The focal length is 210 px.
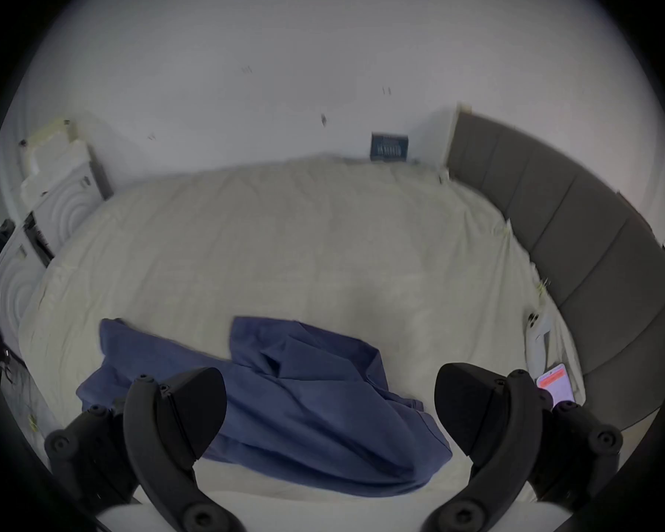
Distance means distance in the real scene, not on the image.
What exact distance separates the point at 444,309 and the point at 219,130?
1.154 m

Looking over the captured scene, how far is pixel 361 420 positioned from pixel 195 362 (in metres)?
0.250

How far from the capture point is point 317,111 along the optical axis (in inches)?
30.10

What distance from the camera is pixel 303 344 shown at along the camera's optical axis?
283 mm

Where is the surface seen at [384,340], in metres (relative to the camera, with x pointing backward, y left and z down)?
(-0.295, -0.077, 0.110)

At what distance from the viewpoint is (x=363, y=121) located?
791 millimetres

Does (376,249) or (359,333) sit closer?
(359,333)

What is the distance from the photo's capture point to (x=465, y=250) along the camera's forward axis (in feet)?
1.325

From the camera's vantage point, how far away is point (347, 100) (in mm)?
724

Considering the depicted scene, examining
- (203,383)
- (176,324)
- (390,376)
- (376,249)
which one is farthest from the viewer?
(376,249)

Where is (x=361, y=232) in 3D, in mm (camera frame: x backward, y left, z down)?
(-453, -63, -73)

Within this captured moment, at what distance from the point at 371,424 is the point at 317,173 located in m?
0.718

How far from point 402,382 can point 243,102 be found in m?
1.134

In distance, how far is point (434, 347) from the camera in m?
0.281

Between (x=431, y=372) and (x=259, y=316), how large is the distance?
276mm

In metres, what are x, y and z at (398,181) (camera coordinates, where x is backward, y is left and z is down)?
(-0.650, -0.220, -0.283)

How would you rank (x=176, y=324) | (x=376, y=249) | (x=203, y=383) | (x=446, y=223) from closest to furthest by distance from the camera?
(x=203, y=383) < (x=176, y=324) < (x=376, y=249) < (x=446, y=223)

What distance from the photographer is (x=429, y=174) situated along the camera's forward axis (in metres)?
0.713

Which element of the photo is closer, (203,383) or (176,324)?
(203,383)

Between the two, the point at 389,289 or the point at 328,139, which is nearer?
the point at 389,289

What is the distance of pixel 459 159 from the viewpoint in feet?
2.316

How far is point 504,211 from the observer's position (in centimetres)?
47.3

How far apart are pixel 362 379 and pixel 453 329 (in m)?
0.171
